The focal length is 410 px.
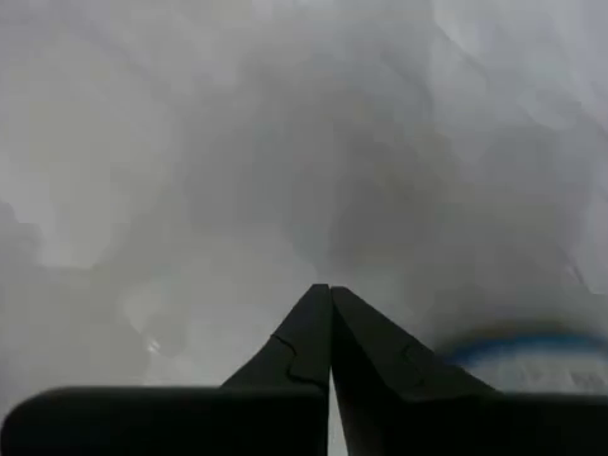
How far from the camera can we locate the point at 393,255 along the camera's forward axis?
118mm

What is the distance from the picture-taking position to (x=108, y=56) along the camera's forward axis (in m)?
0.107

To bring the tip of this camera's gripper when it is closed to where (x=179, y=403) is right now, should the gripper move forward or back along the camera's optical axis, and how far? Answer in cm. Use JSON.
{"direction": "back", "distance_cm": 7.5}

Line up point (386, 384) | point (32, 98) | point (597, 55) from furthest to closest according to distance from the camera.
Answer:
point (32, 98), point (597, 55), point (386, 384)

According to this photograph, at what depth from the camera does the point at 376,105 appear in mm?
104

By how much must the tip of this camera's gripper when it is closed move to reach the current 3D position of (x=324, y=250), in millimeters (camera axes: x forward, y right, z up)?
(10, -2, 13)

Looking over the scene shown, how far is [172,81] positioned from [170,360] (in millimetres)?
93

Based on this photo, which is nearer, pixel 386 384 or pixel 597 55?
pixel 386 384

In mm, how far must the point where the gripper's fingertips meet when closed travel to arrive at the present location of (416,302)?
28

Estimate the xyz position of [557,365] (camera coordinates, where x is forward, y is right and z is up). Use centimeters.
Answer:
(12.3, 7.6, -4.1)

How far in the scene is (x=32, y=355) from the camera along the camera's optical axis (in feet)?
0.492

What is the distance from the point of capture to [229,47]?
103 mm

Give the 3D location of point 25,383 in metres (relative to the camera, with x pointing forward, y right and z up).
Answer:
(0.156, -0.109, -0.061)

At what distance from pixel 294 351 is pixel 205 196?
0.064 meters

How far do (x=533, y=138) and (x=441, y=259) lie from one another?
38 mm

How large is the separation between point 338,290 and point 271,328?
4.0 cm

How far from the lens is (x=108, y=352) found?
14.5cm

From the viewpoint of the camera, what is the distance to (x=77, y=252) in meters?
0.131

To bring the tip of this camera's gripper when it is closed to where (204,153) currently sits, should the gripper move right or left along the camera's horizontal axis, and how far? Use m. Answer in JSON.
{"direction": "left", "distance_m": 0.036}

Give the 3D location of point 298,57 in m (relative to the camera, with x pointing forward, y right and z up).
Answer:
(0.102, -0.001, 0.042)

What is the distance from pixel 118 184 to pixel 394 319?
0.303ft

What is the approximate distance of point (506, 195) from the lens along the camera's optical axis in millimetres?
108

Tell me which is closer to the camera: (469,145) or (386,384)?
(386,384)

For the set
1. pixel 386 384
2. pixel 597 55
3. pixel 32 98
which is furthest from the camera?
pixel 32 98

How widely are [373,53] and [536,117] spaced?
4.2cm

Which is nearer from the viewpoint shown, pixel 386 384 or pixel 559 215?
pixel 386 384

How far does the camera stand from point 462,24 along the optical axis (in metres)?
0.095
